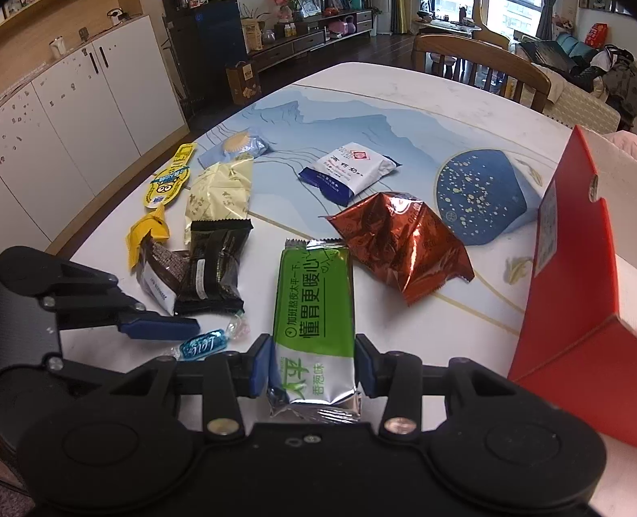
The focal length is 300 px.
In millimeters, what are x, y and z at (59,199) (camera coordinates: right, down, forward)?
(-1498, -368, 1246)

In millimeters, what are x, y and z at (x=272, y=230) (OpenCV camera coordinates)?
(-39, -24, 259)

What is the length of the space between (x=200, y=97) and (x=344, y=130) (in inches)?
81.14

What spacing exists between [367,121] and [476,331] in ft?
0.965

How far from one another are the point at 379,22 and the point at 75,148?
4.145 meters

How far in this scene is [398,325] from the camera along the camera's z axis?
19.9cm

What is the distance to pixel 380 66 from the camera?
0.511 metres

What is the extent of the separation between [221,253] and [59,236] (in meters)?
1.872

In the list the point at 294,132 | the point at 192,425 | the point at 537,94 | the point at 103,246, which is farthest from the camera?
the point at 537,94

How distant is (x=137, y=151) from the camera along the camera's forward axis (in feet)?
5.270

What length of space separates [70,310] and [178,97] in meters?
2.102

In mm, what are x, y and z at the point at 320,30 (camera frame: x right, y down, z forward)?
(34, -2425, 2527)

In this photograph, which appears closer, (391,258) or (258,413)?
(258,413)

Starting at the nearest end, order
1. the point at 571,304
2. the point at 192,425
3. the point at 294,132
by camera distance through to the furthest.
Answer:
the point at 571,304, the point at 192,425, the point at 294,132

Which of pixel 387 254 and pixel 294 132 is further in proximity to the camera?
pixel 294 132

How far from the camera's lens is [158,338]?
168mm

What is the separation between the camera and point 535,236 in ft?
0.772

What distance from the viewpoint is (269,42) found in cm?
217.2

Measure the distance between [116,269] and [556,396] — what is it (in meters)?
0.368

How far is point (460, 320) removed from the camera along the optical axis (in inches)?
7.72

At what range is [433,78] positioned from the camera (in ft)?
1.533

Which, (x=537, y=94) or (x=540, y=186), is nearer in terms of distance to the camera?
(x=540, y=186)

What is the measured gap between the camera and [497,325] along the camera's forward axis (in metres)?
0.190
